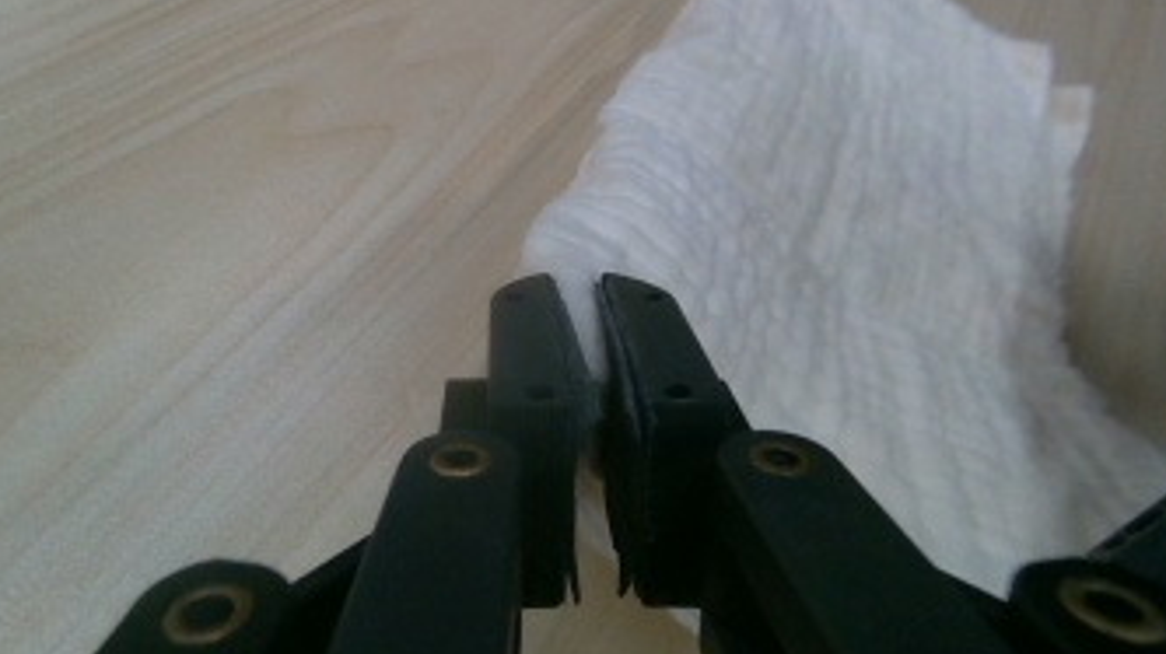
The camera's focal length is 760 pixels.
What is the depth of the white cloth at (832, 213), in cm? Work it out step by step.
Actual size ≈ 16.0 cm
Endpoints: (631, 77), (1091, 390)
Apparent size = √((1091 - 631)² + (390 - 77)²) = 556 px
Distance = focal length · actual size / apparent size = 760 · 16.0 / 556 = 21.9 cm
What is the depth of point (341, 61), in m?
0.182
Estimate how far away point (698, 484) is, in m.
0.077
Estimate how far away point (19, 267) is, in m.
0.132
